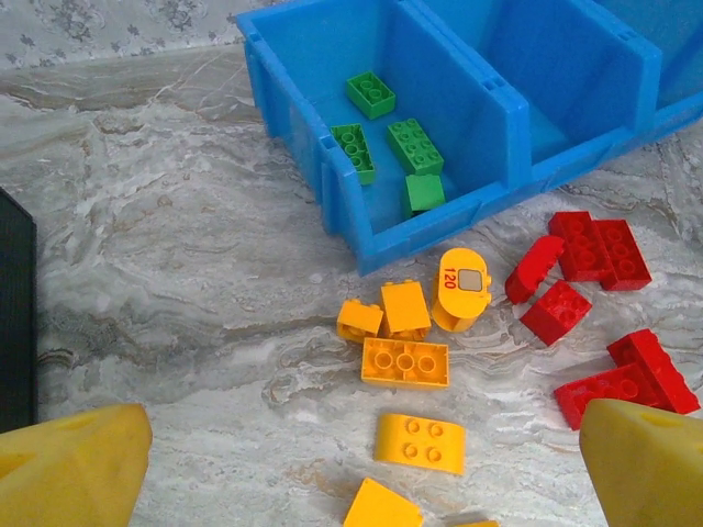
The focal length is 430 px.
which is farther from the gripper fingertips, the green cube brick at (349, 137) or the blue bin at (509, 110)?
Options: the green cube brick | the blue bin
the green cube brick
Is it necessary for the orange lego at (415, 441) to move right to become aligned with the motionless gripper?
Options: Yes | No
No
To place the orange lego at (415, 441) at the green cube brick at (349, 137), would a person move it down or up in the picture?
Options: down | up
up
